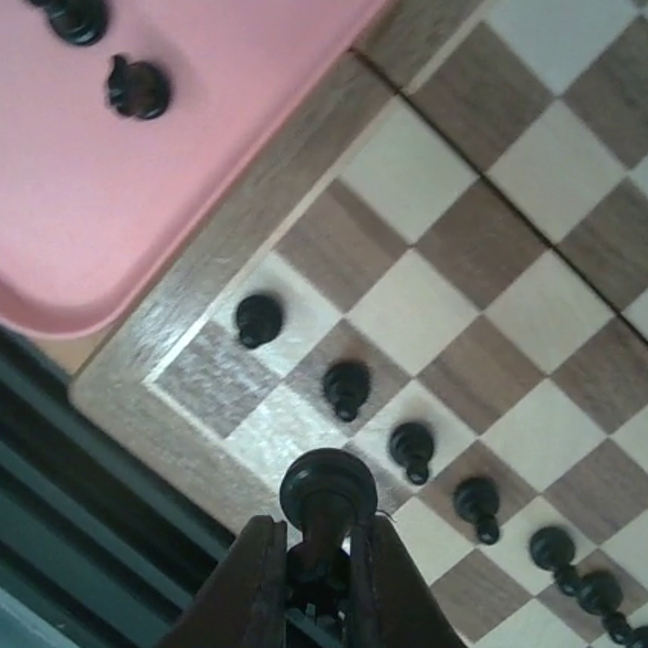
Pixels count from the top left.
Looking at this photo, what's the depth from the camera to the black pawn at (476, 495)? ~0.198 metres
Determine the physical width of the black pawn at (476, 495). ~0.013 metres
